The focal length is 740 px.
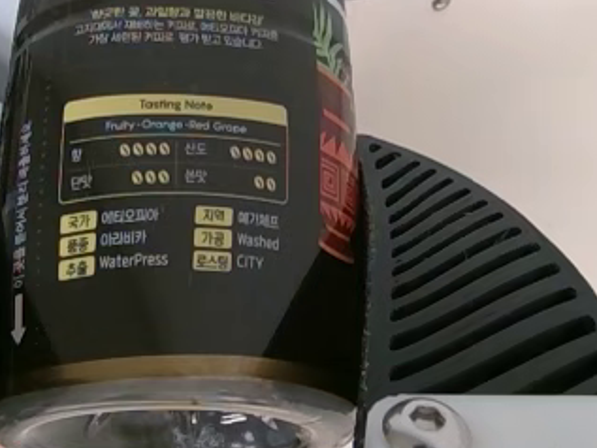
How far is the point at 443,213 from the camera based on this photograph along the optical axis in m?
0.102

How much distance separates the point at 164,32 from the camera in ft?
0.327

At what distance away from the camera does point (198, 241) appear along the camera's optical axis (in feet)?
0.303

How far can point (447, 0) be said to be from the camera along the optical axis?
1.768 feet

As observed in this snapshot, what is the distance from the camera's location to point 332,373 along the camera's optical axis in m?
0.098

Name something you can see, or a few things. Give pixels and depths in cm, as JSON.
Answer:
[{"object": "bottle", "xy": [176, 55], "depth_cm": 9.9}]

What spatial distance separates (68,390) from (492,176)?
39.0 centimetres

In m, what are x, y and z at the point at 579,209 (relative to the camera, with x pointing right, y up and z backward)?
(0.148, 0.008, -0.407)

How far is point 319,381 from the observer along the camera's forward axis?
0.315ft

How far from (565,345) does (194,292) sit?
4.2cm

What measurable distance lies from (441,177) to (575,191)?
0.330 m

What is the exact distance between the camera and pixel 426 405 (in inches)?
2.66

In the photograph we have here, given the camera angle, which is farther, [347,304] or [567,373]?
[347,304]

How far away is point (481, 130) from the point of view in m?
0.468

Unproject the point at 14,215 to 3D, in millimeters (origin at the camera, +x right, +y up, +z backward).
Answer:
(-38, 1, -97)
